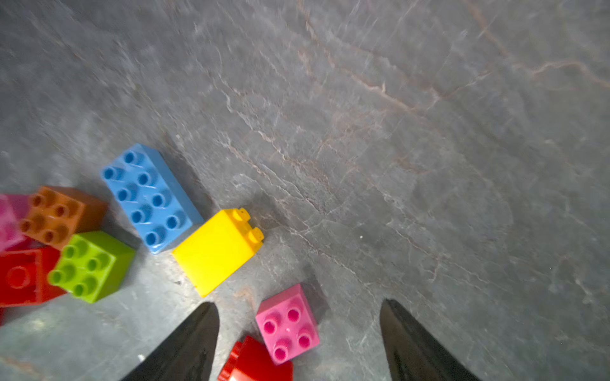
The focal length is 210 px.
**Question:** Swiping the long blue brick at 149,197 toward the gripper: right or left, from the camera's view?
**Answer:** Right

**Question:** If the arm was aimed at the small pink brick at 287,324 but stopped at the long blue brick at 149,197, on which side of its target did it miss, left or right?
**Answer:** Left

